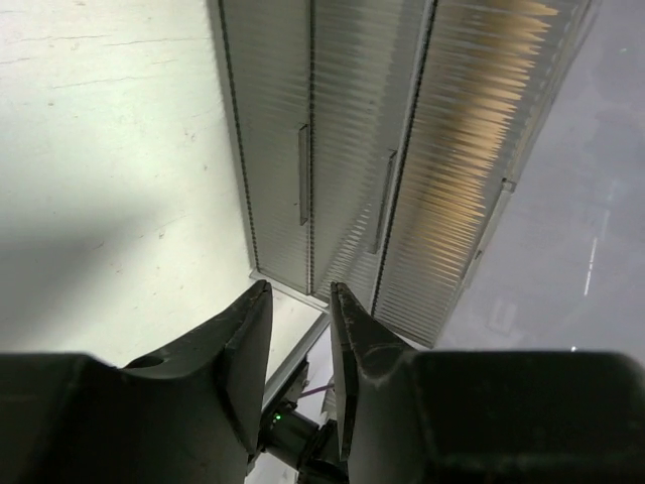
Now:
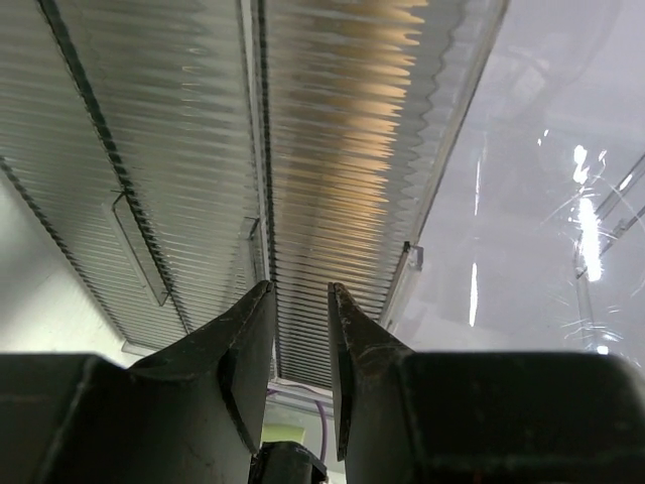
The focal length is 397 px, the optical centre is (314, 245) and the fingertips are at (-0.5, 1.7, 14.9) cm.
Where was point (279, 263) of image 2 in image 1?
[401, 199]
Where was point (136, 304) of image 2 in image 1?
[279, 224]
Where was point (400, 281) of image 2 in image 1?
[494, 210]
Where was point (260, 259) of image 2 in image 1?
[389, 185]
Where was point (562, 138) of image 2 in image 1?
out of view
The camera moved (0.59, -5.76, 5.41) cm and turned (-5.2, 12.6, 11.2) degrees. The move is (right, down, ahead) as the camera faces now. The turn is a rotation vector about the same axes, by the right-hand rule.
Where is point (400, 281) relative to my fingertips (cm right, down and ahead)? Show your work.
Match in image 1: (494, 210)
Lens distortion: small
With the camera's turn undone = (494, 210) rotated by (5.2, -12.6, -11.2) degrees = (386, 153)
Disparity in y = 153 - 281 = -128 px
Pixels from centre = 153 - 245 = -92 px
Depth = (focal length * move down - pixels from centre * move ahead) / disparity = (397 * (-5.76) - (-92) * 5.41) / (-128) = (-2286.72 - (-497.72)) / (-128) = -1789 / (-128) = 14.0 cm
Right of the camera = (x - centre x) * depth / focal length = (400 - 314) * 14.0 / 397 = 3.0 cm
Down from the camera = (y - centre y) * depth / focal length = (281 - 245) * 14.0 / 397 = 1.3 cm
From the fingertips = (right, down, depth) - fingertips = (3.0, 1.3, 14.0) - (-0.5, 1.7, 14.9) = (3.5, -0.4, -0.9) cm
Is that point where the fingertips would close? maybe
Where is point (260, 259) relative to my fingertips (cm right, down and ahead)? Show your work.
Match in image 1: (389, 185)
Lens distortion: small
With the camera's turn undone = (389, 185) rotated by (5.2, -12.6, -11.2) degrees = (285, 144)
Disparity in y = 144 - 259 = -115 px
Pixels from centre = 144 - 245 = -101 px
Depth = (focal length * move down - pixels from centre * move ahead) / disparity = (397 * (-5.76) - (-101) * 5.41) / (-115) = (-2286.72 - (-546.41)) / (-115) = -1740.31 / (-115) = 15.1 cm
Right of the camera = (x - centre x) * depth / focal length = (260 - 314) * 15.1 / 397 = -2.1 cm
Down from the camera = (y - centre y) * depth / focal length = (259 - 245) * 15.1 / 397 = 0.5 cm
From the fingertips = (right, down, depth) - fingertips = (-2.1, 0.5, 15.1) - (-0.5, 1.7, 14.9) = (-1.6, -1.2, 0.2) cm
Is that point where the fingertips would close? maybe
